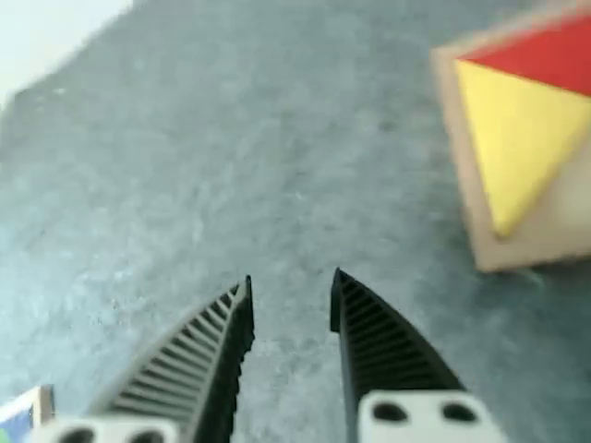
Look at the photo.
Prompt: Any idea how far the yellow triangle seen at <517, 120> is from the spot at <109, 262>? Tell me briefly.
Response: Approximately 287 mm.

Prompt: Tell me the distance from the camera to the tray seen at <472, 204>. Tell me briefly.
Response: Looks like 189 mm.

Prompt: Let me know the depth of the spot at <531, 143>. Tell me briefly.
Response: 182 mm from the camera.

